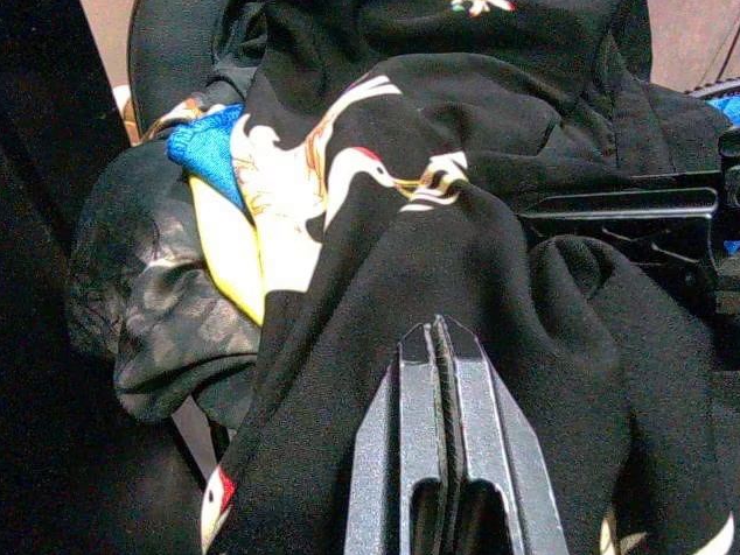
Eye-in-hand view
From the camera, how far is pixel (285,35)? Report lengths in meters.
Around 0.24 m.

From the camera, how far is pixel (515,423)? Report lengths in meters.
Around 0.07 m.

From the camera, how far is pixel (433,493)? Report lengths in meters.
Around 0.07 m.

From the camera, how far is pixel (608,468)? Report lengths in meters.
Around 0.09 m.

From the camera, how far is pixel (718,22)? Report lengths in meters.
Around 0.79 m.

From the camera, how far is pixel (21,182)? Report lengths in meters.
Around 0.23 m.

